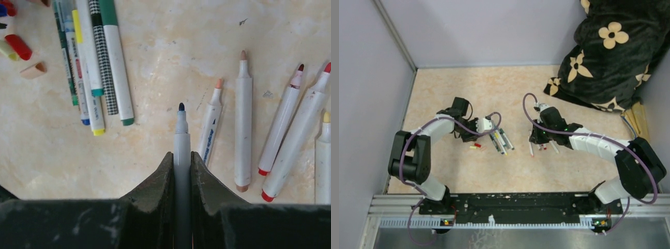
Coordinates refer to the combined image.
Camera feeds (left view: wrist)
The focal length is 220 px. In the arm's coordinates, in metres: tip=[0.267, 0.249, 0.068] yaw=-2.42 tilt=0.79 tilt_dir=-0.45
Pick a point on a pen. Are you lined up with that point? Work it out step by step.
Pen: pixel (181, 127)
Going straight down, the gripper lands at: (205, 142)
Error right in the image ≈ 0.009 m (as if seen from straight overhead; perspective puts the point's pixel left of the landing spot)
Error up in the image ≈ 0.024 m
Image right, in the arm's axes = (cos(yaw), sin(yaw)) = (cos(-2.42), sin(-2.42)) = (-0.751, -0.661)
Image up, in the arm's axes = (-sin(yaw), cos(yaw)) = (0.661, -0.751)
Move = error right × image right + error up × image up = 0.009 × (-0.751, -0.661) + 0.024 × (0.661, -0.751) = (0.009, -0.024) m
New position = tip + move = (0.267, 0.249) + (0.009, -0.024) = (0.276, 0.225) m
Distance to move = √(0.009² + (-0.024)²) = 0.026 m
Lined up (within 0.02 m)? 0.026 ≥ 0.02, so no
